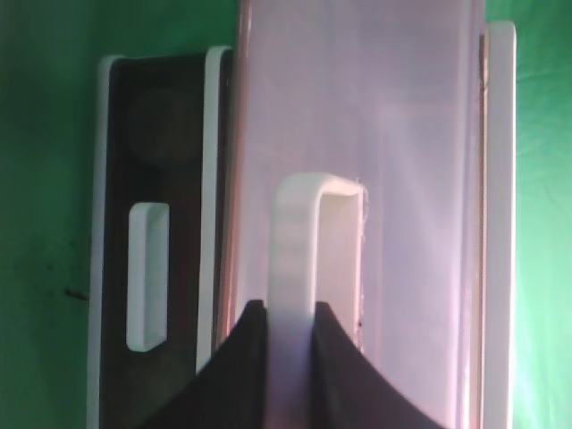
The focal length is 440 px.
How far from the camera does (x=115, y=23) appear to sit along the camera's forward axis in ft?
1.11

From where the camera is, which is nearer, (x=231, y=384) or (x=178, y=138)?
(x=231, y=384)

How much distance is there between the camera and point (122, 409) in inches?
11.33

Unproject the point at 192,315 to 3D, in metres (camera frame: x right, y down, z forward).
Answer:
(-0.059, 0.073, 0.272)

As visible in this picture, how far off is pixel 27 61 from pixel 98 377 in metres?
0.20

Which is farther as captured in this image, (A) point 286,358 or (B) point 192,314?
(B) point 192,314

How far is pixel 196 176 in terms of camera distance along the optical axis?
0.904 feet

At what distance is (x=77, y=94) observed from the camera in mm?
299

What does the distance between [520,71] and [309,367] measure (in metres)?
0.47

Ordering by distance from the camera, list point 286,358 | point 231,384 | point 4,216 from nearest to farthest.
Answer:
1. point 231,384
2. point 286,358
3. point 4,216

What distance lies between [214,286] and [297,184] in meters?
0.18

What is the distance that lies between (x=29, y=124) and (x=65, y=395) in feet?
0.57

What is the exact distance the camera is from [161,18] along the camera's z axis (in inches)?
15.43

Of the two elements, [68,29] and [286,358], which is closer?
[286,358]

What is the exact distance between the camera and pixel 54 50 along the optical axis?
0.28m

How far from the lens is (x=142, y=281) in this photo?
0.836 feet

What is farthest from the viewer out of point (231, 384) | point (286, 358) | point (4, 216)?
point (4, 216)

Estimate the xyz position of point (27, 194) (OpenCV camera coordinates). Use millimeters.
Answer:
(-154, -2, 261)

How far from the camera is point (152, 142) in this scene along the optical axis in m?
0.29

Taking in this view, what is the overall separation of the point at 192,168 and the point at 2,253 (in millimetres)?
114

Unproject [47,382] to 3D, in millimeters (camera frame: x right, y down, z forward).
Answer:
(-148, 113, 272)

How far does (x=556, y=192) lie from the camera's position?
452 millimetres

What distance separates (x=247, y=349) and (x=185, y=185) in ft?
0.66
